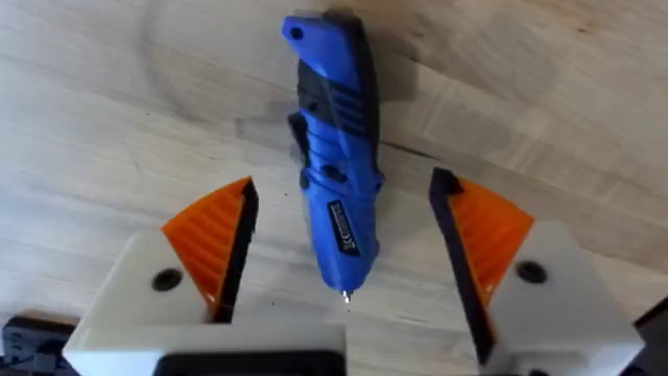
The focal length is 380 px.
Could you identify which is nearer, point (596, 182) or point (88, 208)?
point (88, 208)

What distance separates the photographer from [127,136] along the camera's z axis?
259 millimetres

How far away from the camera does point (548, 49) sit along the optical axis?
0.846ft

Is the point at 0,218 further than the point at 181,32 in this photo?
Yes

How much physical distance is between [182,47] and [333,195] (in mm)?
132

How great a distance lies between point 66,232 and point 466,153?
0.311 metres

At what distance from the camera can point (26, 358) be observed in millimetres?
346

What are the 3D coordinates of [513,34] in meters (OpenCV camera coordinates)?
(0.115, -0.097, 0.251)

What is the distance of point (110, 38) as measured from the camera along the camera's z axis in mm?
229

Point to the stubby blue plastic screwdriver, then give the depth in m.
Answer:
[335,157], 0.240 m

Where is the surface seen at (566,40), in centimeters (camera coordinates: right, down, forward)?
(15.3, -9.6, 25.6)

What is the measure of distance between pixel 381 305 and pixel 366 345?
58mm

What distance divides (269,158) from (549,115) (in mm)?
208

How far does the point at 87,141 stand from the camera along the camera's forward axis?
0.848ft

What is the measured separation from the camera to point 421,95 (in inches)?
10.42

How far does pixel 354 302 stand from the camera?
356mm

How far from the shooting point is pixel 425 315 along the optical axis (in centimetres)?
37.4
